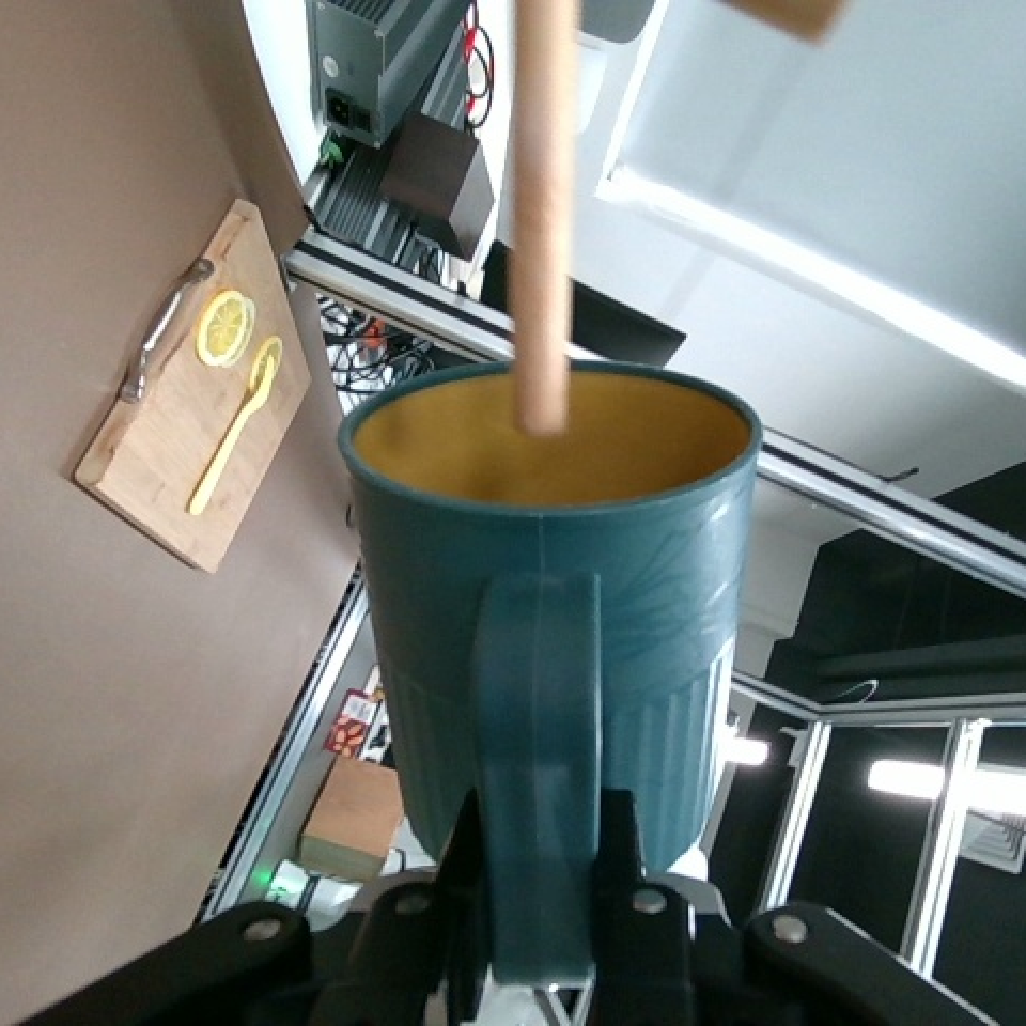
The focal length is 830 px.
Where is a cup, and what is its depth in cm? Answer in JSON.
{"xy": [554, 578], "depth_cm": 12.9}
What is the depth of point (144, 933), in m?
1.300
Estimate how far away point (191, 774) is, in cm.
117.4
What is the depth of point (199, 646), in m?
0.971
